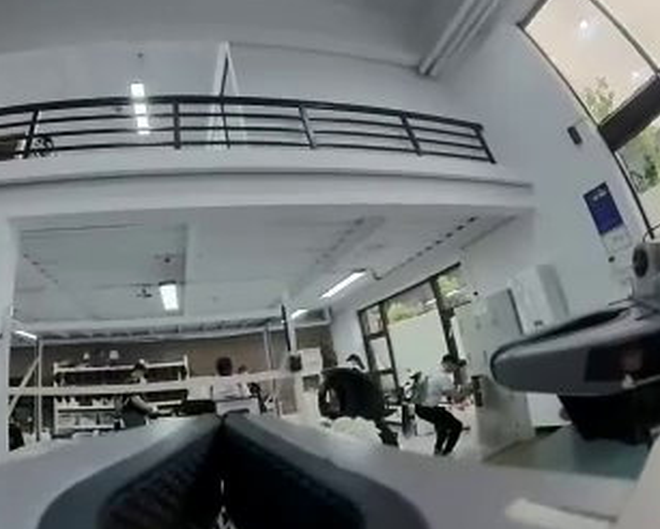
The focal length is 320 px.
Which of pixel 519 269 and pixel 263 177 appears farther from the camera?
pixel 519 269

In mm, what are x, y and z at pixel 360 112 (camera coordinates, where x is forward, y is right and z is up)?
(3591, 403, 1700)

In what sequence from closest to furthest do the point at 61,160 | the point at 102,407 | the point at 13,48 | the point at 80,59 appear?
1. the point at 61,160
2. the point at 13,48
3. the point at 80,59
4. the point at 102,407

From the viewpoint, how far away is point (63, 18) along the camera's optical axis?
2447mm

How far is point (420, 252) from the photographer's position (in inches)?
224.32

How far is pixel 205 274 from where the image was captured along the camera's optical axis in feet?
13.326

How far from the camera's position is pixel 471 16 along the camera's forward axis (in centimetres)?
384.6

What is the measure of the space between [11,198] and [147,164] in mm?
1068

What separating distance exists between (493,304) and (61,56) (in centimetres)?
735.1

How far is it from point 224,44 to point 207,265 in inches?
113.51

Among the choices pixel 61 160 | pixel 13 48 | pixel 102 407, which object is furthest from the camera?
pixel 102 407

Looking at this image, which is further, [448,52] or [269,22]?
[448,52]

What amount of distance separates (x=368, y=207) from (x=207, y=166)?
1415 millimetres

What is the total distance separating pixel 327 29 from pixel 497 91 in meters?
2.502

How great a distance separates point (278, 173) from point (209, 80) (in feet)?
12.959

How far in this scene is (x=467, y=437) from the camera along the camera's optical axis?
4.550 metres

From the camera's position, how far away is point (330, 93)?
3.834m

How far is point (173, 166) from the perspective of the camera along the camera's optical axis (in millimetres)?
2082

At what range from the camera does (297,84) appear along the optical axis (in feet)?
12.052

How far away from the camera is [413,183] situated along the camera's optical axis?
3.161 meters

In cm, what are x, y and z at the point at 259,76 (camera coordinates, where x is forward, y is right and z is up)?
(348.8, -72.9, 225.7)

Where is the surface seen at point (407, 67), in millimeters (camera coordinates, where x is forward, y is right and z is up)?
(4814, 1359, 3021)

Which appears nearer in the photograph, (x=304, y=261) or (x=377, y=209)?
(x=377, y=209)
